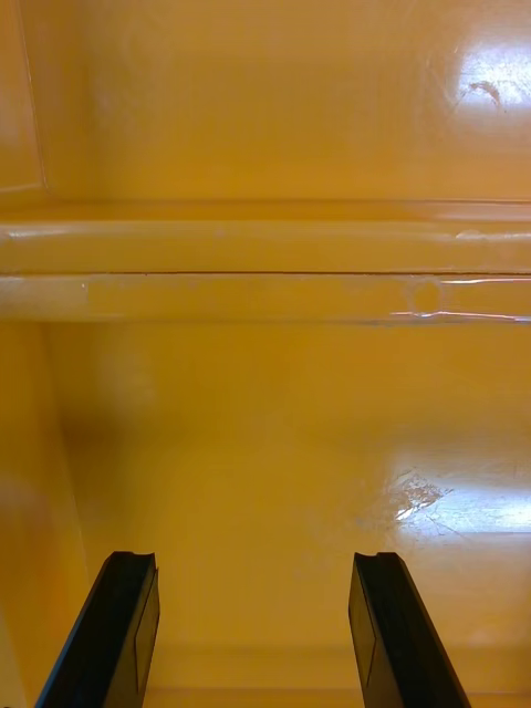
Along the camera's viewing axis, the spot at (375, 510) is 9.4 inches out.
The distance from the camera to the spot at (323, 469) is 9.0 inches.
The nearer to the camera, of the spot at (124, 318) and the spot at (176, 71), is the spot at (124, 318).
The camera sees the spot at (478, 658) at a depth of 10.9 inches.
